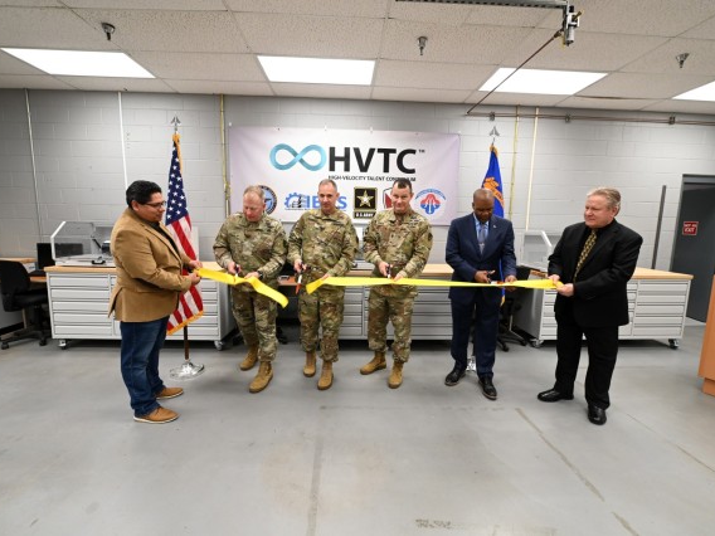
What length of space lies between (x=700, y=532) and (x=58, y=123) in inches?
252

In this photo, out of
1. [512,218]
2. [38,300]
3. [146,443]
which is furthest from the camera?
[512,218]

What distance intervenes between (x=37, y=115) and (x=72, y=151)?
21.3 inches

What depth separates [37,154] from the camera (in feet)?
13.7

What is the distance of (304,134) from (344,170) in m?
0.65

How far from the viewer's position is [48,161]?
13.7 feet

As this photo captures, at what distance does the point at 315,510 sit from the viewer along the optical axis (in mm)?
1617

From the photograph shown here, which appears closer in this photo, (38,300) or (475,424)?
(475,424)

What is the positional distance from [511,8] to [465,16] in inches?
12.3

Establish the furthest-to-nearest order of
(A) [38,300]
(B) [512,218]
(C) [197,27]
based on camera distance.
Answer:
1. (B) [512,218]
2. (A) [38,300]
3. (C) [197,27]

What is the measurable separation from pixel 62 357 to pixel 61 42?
285cm

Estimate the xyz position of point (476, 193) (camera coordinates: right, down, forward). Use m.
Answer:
(0.90, -0.57, 2.57)

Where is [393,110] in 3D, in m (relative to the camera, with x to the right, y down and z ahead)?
(0.45, -1.95, 4.23)

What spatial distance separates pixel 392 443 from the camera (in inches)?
82.9

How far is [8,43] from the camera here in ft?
9.85

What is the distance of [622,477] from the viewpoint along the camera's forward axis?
1.83 metres

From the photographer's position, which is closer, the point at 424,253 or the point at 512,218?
the point at 424,253

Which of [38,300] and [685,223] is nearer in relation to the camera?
[38,300]

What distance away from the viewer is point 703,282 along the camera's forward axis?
4.96 metres

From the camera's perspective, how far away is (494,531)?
1504 millimetres

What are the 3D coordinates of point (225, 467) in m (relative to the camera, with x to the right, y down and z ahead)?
(-0.72, 1.09, 1.90)

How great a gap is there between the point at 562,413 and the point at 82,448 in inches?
124

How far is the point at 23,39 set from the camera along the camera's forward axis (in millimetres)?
2929
